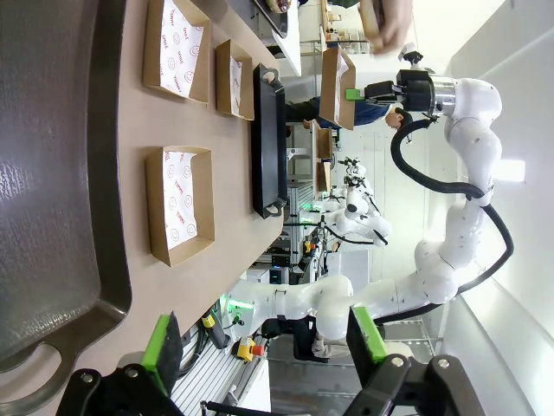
Q1. What is the depth value of pixel [325, 17]? Report lengths in feet.
A1. approx. 12.2 ft

Q2. What is the depth value of pixel [280, 347]? Report lengths in feet.
A2. approx. 12.9 ft

Q3. What is the depth value of pixel [503, 88]? Report lengths in feet.
A3. approx. 7.2 ft

